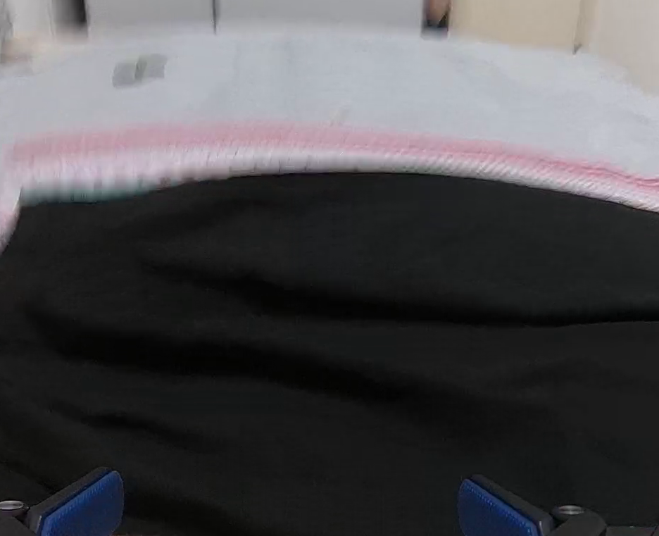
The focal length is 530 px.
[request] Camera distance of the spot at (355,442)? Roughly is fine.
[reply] ~12 inches
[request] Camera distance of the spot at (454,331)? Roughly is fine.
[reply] ~15 inches
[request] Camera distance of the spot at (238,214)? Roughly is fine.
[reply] ~20 inches
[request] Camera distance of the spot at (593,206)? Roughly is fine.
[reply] ~23 inches
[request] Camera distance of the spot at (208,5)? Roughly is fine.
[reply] ~78 inches
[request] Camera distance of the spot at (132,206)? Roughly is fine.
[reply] ~20 inches
